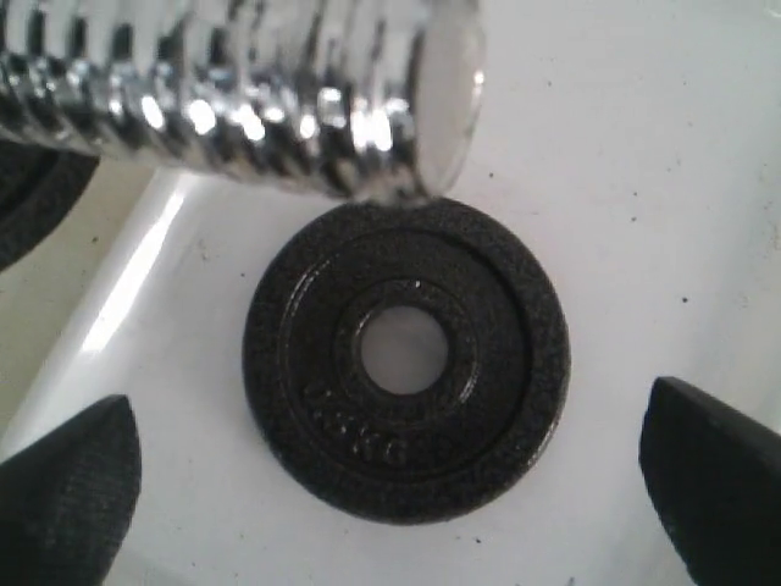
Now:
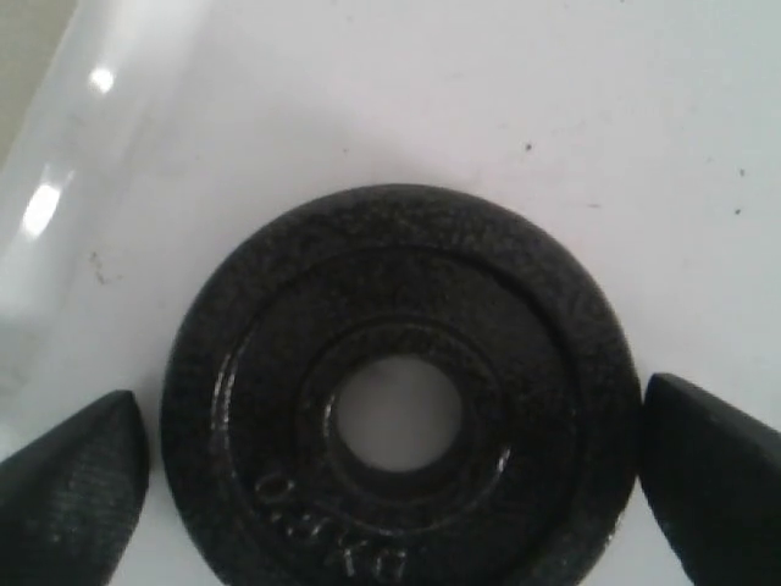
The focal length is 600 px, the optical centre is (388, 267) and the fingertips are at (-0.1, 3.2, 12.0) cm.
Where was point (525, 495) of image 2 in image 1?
[489, 405]
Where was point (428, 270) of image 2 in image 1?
[425, 247]
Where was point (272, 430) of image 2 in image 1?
[317, 352]
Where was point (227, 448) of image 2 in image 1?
[287, 363]
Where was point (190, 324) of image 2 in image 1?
[268, 276]
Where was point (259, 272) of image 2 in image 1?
[313, 244]
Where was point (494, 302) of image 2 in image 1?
[468, 268]
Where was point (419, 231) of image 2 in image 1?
[417, 218]
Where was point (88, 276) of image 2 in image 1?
[196, 255]
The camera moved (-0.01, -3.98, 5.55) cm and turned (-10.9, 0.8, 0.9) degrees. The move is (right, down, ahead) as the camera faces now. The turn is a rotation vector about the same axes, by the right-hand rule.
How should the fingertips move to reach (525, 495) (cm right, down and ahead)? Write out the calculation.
Match in image 1: (489, 405)
Lens distortion: small
Corrected for the turn = (489, 405) rotated by (10.9, -0.8, -0.9) degrees = (479, 287)
Disparity in y = 287 - 495 = -208 px
Pixels from centre = 287 - 267 = 20 px
Depth = (focal length * move down - pixels from centre * move ahead) / disparity = (600 * (-3.98) - 20 * 5.55) / (-208) = (-2388 - 111) / (-208) = -2499 / (-208) = 12.0 cm
Right of the camera = (x - centre x) * depth / focal length = (525 - 388) * 12.0 / 600 = 2.7 cm
Down from the camera = (y - centre y) * depth / focal length = (495 - 267) * 12.0 / 600 = 4.6 cm
Offset = (right, down, depth) - fingertips = (2.7, 4.6, 12.0) - (-0.1, 3.2, 12.0) = (2.8, 1.4, 0.0) cm
Between the fingers? maybe
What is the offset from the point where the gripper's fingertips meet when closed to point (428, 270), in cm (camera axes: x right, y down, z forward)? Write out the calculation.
Match in image 1: (425, 247)
Lens distortion: small
Corrected for the turn = (425, 247) rotated by (10.9, -0.8, -0.9) degrees = (416, 130)
Disparity in y = 130 - 270 = -140 px
Pixels from centre = 130 - 267 = -137 px
Depth = (focal length * move down - pixels from centre * move ahead) / disparity = (600 * (-3.98) - (-137) * 5.55) / (-140) = (-2388 - (-760.35)) / (-140) = -1627.65 / (-140) = 11.6 cm
Right of the camera = (x - centre x) * depth / focal length = (428 - 388) * 11.6 / 600 = 0.8 cm
Down from the camera = (y - centre y) * depth / focal length = (270 - 267) * 11.6 / 600 = 0.1 cm
Offset = (right, down, depth) - fingertips = (0.8, 0.1, 11.6) - (-0.1, 3.2, 12.0) = (0.9, -3.1, -0.4) cm
Between the fingers? no
